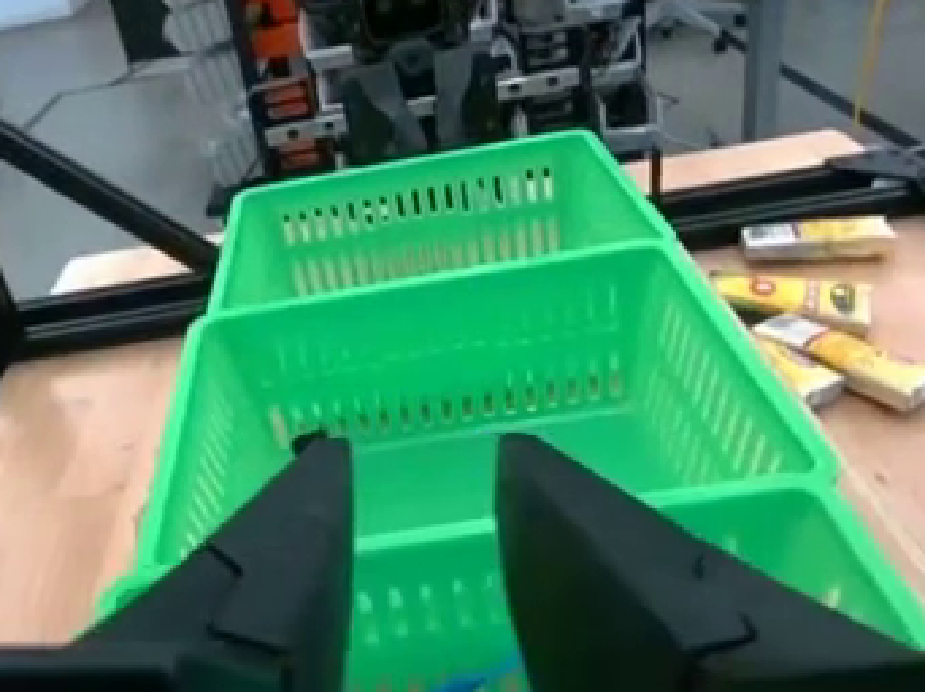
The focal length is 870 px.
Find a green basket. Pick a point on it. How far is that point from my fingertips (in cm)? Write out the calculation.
Where the fingertips would meet: at (421, 467), depth ≈ 10.9 cm
Green basket: at (577, 347), depth ≈ 28.7 cm
Forward = object depth - fingertip depth = 28.7 - 10.9 = 17.8 cm
Right of the fingertips ≈ 6.9 cm
Down from the fingertips ≈ -0.9 cm
Straight-line distance = √(forward² + right² + down²) = √(17.8² + 6.9² + (-0.9)²) = 19.1 cm
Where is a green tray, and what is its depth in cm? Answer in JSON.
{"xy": [431, 628], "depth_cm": 19.5}
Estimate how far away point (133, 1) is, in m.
4.016
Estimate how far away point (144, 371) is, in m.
0.643
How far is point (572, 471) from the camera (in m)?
0.092
